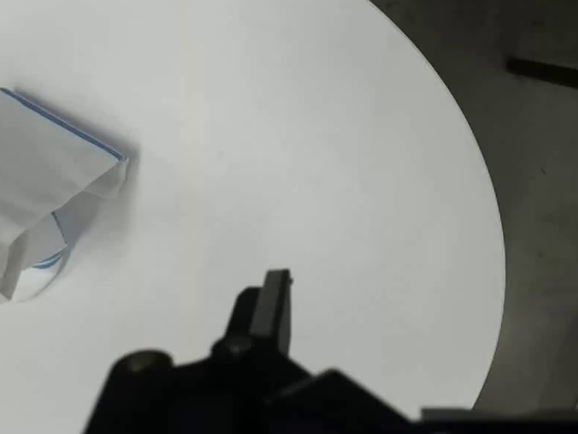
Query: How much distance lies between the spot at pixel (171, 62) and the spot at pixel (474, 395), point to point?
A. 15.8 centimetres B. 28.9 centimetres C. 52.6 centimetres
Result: C
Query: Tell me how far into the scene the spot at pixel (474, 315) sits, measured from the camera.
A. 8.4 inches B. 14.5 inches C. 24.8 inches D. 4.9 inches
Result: C
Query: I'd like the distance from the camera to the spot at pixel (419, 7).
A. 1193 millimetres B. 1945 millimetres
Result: A
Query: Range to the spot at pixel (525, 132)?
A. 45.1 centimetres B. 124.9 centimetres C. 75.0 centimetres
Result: B
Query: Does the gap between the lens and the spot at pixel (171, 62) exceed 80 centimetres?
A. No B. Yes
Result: A
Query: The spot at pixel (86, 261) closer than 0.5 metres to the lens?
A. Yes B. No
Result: B
